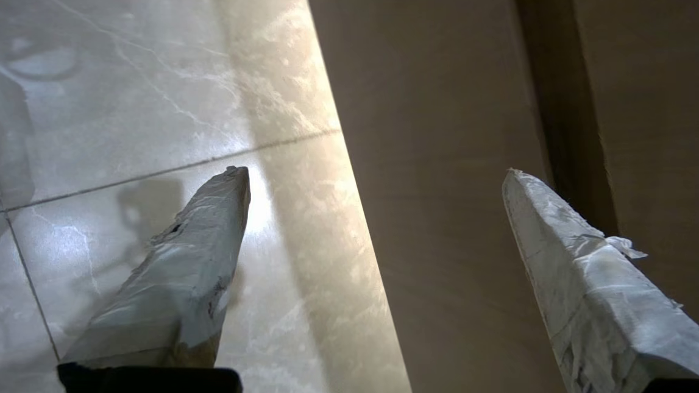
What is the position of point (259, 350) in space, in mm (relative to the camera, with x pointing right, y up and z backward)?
(-138, -236, -592)

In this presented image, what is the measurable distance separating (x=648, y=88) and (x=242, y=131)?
51.3 centimetres

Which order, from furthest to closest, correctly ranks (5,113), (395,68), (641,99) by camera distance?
(5,113)
(395,68)
(641,99)

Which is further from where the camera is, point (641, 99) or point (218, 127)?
point (218, 127)

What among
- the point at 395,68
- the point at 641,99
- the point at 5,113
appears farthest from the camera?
the point at 5,113

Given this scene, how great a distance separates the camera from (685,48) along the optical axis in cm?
13.8

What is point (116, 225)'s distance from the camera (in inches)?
20.77

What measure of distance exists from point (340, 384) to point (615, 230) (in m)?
0.561

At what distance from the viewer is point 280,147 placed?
1.968ft

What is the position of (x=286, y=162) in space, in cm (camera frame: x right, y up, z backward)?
(-9.7, 5.1, -60.2)

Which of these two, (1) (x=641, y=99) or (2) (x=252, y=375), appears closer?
(1) (x=641, y=99)

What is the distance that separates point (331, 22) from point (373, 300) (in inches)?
17.39

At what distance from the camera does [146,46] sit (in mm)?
540

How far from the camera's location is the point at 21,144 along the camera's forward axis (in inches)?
19.46

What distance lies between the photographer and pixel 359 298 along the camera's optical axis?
2.107ft

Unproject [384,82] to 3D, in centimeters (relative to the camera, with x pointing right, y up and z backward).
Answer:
(2.7, 9.0, -31.2)

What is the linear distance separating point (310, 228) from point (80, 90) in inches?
14.36

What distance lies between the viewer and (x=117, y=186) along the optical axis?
20.79 inches

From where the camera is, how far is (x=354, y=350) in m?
0.643

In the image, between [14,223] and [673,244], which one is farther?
[14,223]

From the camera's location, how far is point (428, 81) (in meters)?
0.262

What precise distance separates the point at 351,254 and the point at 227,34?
38.4 centimetres

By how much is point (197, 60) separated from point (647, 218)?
563 mm
